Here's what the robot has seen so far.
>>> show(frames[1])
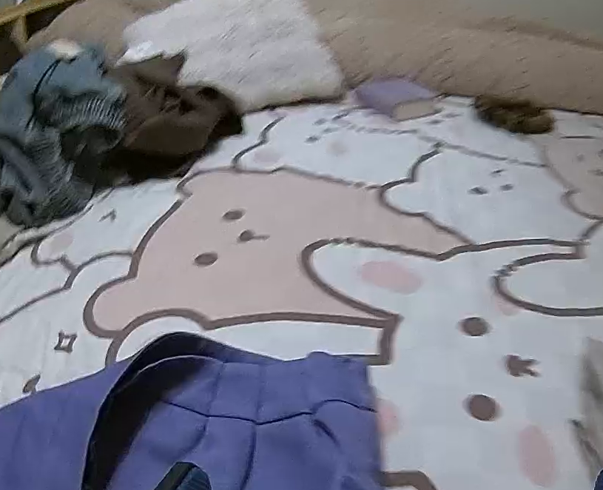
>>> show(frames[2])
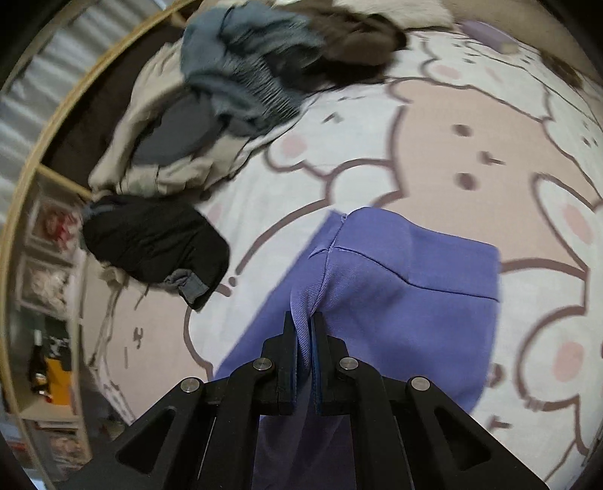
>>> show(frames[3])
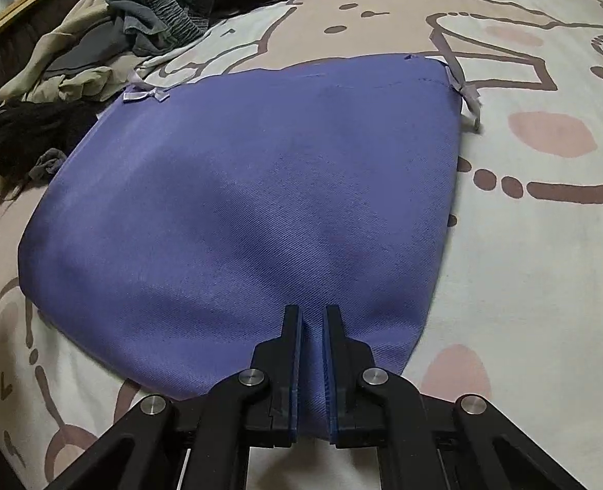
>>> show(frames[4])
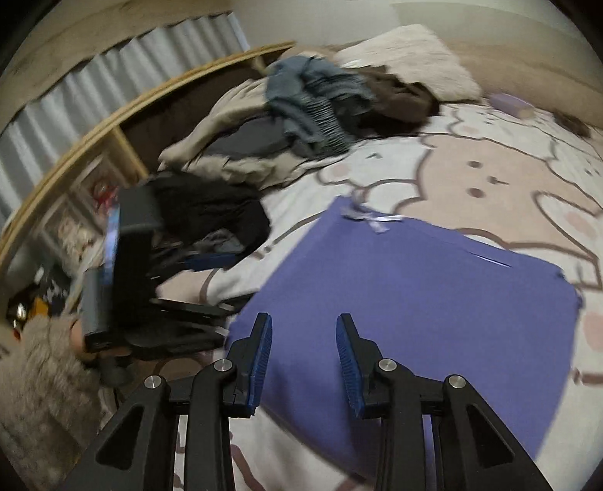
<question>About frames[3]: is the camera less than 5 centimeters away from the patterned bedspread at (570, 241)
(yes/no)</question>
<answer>No</answer>
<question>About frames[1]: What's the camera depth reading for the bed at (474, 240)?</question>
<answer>46.8 centimeters</answer>
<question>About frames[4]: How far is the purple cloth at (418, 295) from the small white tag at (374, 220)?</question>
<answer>9.5 centimeters</answer>
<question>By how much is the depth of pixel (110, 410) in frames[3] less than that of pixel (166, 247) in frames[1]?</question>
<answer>37.7 centimeters</answer>
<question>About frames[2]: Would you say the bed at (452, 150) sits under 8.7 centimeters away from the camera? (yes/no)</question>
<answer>No</answer>
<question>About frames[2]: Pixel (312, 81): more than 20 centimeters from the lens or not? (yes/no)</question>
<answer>Yes</answer>
